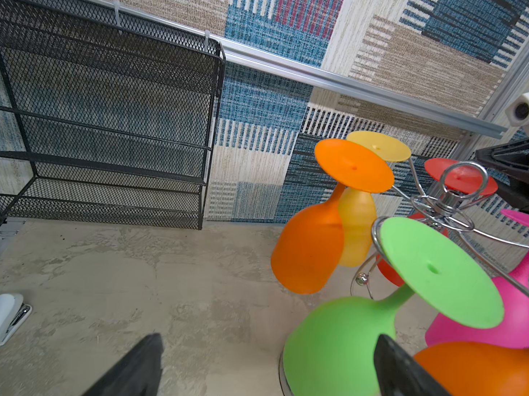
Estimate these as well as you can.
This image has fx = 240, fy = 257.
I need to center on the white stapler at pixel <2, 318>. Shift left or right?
left
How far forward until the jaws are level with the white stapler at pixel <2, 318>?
about 17.2 centimeters
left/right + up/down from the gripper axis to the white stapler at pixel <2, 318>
left by 35.0 centimeters, down by 18.2 centimeters
